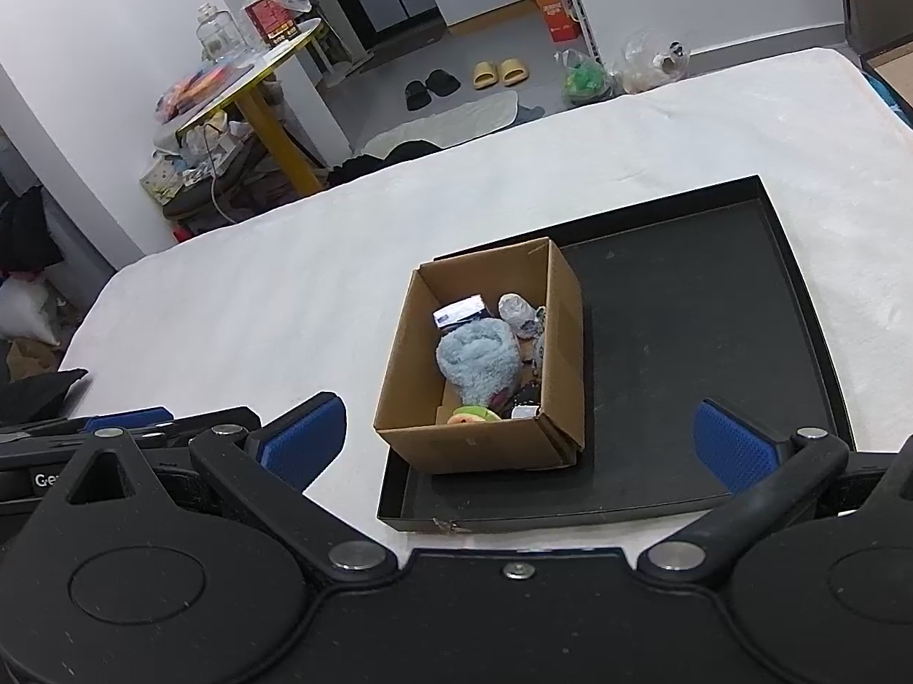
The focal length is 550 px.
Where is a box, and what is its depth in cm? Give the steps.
Pixel: (416, 403)
Opposite edges: (389, 360), (582, 352)
Size in the image = sqrt((582 - 389)**2 + (360 - 352)**2) = 193 px
Physical size ~ 17.7 cm
Distance = focal length * physical size / size in the image = 550 * 17.7 / 193 = 50.4 cm
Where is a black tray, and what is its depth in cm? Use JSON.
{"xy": [699, 308], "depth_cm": 51.5}
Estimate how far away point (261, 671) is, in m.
0.04
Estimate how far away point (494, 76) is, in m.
2.17
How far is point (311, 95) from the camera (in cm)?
200.6
